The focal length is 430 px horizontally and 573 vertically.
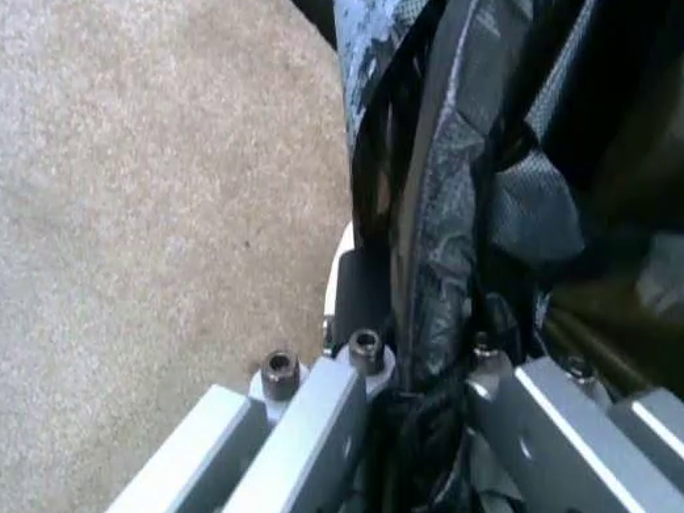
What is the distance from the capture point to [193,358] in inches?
14.16

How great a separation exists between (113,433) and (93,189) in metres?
0.156

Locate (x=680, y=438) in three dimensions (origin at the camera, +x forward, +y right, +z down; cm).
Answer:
(6.9, 5.7, 2.3)

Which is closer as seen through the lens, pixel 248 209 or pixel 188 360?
pixel 188 360

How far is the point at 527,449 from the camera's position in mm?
79

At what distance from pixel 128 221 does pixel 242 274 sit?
0.103 meters

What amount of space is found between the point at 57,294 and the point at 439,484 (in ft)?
1.120

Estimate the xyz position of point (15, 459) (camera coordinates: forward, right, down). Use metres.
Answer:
(0.296, -0.219, 0.102)

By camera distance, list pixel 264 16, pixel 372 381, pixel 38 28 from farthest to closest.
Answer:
1. pixel 264 16
2. pixel 38 28
3. pixel 372 381

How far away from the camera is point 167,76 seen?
0.435 m

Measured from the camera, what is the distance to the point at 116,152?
0.389 meters

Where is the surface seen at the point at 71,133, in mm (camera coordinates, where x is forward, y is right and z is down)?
(379, -237, -81)

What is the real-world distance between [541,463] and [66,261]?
0.372 m

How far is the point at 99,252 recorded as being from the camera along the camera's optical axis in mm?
358

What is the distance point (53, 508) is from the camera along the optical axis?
11.62 inches

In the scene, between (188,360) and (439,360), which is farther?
(188,360)

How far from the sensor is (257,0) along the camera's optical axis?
1.692ft

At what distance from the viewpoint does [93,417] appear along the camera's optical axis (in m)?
0.320

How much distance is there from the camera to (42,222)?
13.69 inches

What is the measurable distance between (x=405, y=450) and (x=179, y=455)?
4.7 centimetres

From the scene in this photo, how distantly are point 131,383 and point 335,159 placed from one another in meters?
0.265

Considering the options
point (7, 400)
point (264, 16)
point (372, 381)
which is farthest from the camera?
point (264, 16)

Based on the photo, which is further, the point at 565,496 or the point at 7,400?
the point at 7,400
